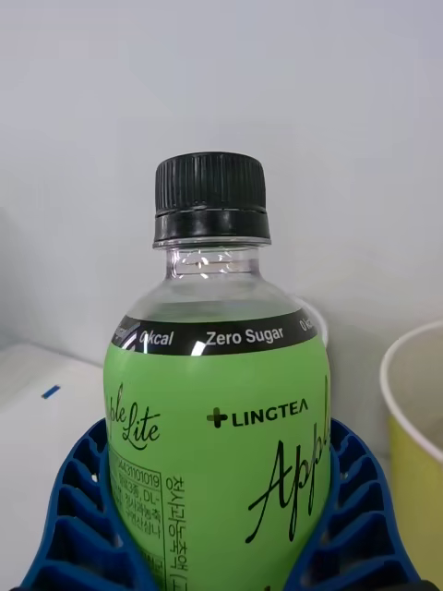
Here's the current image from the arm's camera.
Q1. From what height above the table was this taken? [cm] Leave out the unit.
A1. 44.0

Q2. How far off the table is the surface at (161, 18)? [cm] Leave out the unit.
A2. 54.2

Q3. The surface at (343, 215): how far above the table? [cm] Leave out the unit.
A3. 33.6

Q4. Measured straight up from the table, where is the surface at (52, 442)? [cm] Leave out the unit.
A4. 0.0

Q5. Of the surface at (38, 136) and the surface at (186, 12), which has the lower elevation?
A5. surface at (38, 136)

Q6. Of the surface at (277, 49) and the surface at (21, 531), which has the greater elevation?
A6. surface at (277, 49)

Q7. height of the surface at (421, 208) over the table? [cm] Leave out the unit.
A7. 34.4

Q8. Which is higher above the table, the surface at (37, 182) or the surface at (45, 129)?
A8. surface at (45, 129)

